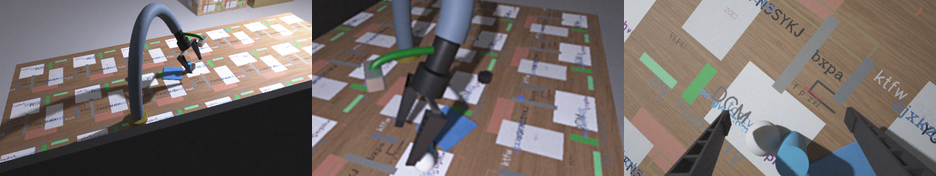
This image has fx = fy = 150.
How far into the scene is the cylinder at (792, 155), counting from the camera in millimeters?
Approx. 138 mm

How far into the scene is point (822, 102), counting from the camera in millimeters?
Approx. 193 mm

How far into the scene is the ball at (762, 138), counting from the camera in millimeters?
Approx. 161 mm

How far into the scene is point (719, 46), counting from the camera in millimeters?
Approx. 210 mm

